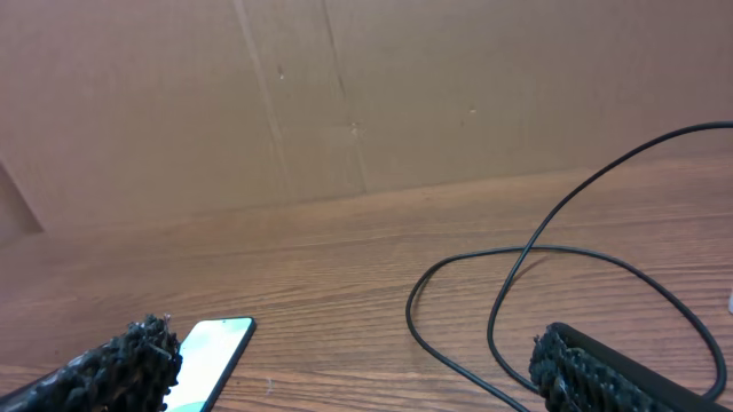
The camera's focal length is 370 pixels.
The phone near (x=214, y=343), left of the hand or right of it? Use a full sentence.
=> Measured against the claw, the phone near (x=214, y=343) lies left.
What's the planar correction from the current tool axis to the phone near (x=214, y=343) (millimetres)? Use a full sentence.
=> The in-plane displacement from the gripper axis to the phone near (x=214, y=343) amounts to 154 mm left and 217 mm down.
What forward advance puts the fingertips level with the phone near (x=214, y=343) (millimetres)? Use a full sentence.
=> Along where the gripper points, the separation between its tips and the phone near (x=214, y=343) is 213 mm.
